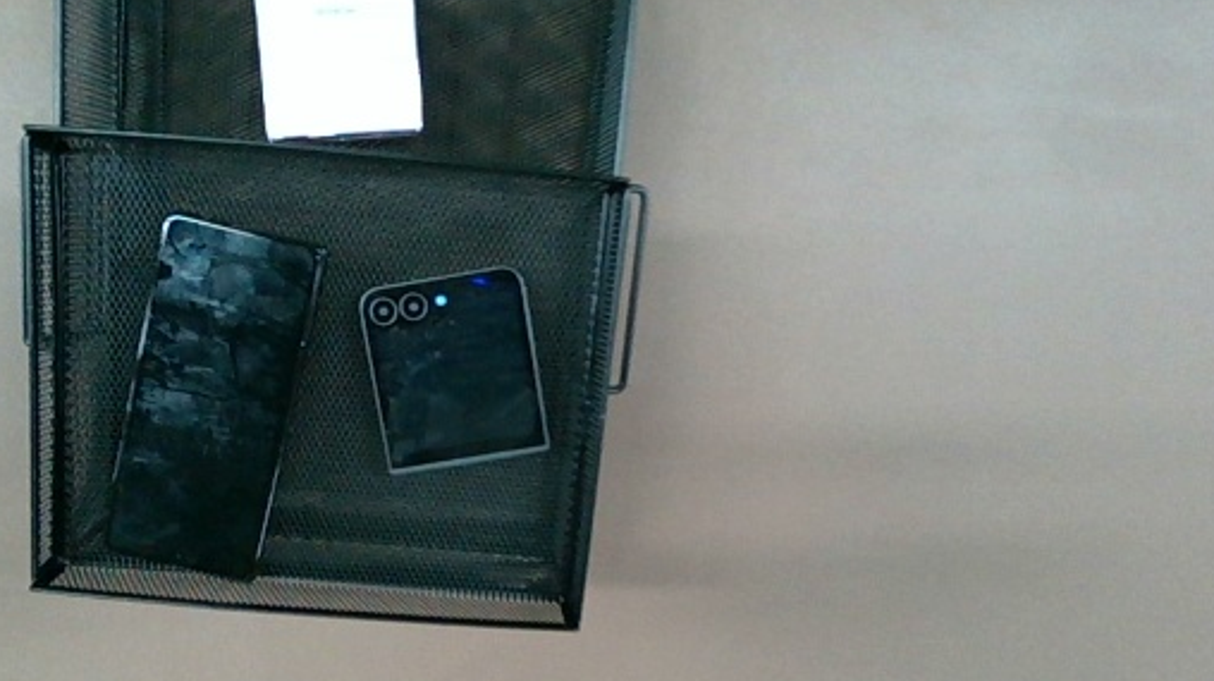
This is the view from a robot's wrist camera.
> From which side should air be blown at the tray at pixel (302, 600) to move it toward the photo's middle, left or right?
left
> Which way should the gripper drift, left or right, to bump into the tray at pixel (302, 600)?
left
